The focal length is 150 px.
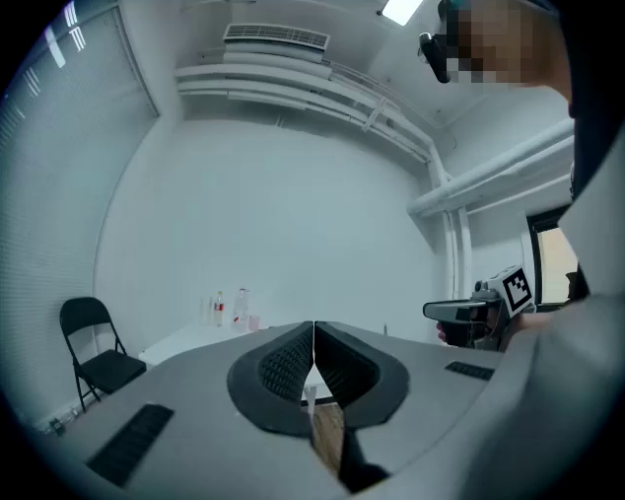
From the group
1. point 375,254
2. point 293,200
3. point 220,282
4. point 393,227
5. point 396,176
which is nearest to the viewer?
point 220,282

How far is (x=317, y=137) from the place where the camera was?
140.8cm

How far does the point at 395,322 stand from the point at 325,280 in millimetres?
893

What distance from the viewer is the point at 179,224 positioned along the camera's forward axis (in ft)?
2.976

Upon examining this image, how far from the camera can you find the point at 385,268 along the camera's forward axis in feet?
4.451

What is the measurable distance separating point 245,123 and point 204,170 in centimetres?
70.4

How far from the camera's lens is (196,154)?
40.05 inches

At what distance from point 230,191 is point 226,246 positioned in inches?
17.59

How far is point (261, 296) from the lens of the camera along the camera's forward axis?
3.321ft

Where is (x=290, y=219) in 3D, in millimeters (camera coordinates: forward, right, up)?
(1166, -177, 245)

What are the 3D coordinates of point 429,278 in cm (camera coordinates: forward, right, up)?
(153.8, 143.3, -35.4)

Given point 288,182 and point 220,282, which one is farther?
point 288,182

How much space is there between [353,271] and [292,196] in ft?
2.707

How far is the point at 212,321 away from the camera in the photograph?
86.7cm

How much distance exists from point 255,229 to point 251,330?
2.429ft

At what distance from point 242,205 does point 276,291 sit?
28.05 inches

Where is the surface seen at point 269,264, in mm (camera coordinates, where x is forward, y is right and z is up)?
(1065, -315, -109)

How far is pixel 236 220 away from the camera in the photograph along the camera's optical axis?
1044mm

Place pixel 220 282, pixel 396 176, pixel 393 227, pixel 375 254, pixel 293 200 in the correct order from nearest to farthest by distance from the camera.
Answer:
pixel 220 282 < pixel 293 200 < pixel 375 254 < pixel 393 227 < pixel 396 176

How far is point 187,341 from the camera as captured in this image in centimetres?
56.9

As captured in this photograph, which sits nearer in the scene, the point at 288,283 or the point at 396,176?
the point at 288,283

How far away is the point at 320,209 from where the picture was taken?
1.258 meters

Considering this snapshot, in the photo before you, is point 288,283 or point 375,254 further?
point 375,254
